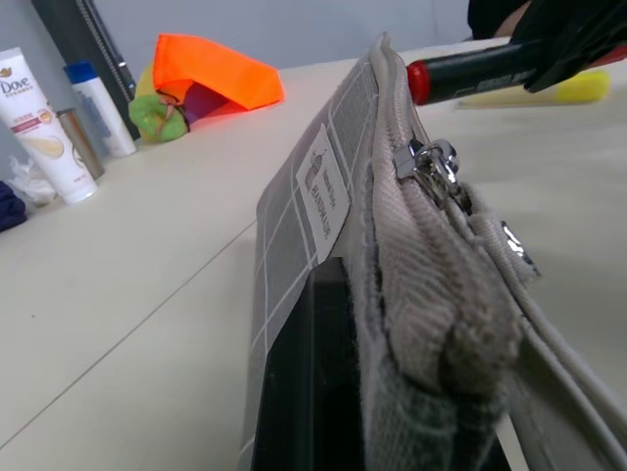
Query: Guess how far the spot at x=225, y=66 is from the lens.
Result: The spot at x=225, y=66 has a depth from the camera of 591 mm.
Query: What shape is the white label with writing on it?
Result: Rectangular
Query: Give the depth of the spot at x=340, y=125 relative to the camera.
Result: The camera sees the spot at x=340, y=125 at a depth of 141 mm.
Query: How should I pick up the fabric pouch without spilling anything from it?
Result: Keep it upright and grip gently
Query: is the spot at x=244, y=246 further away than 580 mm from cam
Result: no
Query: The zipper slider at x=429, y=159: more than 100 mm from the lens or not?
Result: no
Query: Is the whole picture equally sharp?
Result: No, the image is somewhat soft, and the nearest end of the pouch looks blurry.
